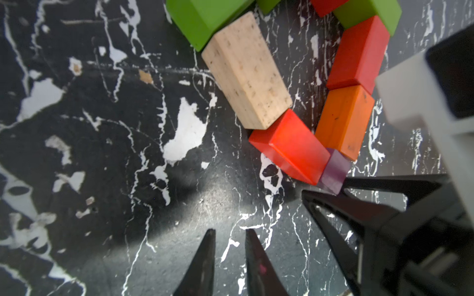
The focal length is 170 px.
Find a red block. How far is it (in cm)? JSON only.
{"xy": [364, 40], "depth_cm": 14.3}
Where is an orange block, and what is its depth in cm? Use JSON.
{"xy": [344, 118], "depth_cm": 14.1}
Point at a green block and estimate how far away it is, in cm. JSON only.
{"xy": [358, 10], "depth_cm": 14.9}
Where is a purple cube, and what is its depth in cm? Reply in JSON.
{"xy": [338, 167], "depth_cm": 13.8}
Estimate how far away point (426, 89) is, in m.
0.060
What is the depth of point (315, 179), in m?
0.130
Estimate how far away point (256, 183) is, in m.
0.142
